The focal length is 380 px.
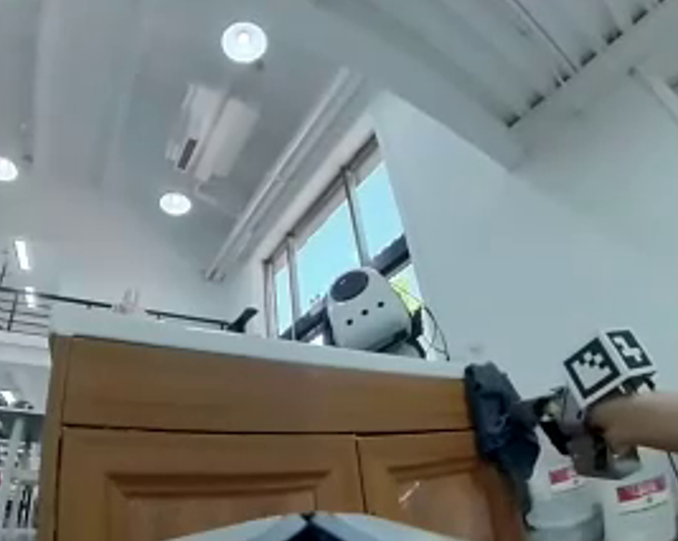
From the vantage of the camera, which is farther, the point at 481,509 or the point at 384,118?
the point at 384,118

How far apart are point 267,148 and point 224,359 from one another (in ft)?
20.403

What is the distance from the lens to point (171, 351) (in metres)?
0.302

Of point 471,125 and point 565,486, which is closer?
point 565,486

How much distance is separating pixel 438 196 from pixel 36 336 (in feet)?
19.854

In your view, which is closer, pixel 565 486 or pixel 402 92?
pixel 565 486

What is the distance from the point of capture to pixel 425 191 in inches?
146.88

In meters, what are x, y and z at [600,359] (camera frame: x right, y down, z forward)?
(0.293, 0.089, 0.381)

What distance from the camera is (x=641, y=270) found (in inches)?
81.14

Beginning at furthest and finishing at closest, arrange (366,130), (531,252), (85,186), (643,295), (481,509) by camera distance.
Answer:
(85,186)
(366,130)
(531,252)
(643,295)
(481,509)

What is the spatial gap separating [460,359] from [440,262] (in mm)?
877

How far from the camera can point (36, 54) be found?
14.284 ft

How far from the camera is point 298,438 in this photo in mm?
333

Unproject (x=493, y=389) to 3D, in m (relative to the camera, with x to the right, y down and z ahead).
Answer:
(0.219, 0.161, 0.503)

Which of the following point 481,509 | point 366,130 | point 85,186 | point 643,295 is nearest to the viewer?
point 481,509

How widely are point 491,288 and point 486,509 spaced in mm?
2680

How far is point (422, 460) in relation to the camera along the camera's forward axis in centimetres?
41.0

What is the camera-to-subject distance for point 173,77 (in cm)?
514.8

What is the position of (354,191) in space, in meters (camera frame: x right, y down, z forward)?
(0.213, -1.075, 5.257)

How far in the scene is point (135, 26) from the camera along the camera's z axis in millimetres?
4487

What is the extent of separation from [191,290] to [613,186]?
6.702 metres

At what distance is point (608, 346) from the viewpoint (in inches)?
14.98

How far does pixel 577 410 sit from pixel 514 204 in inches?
111.12
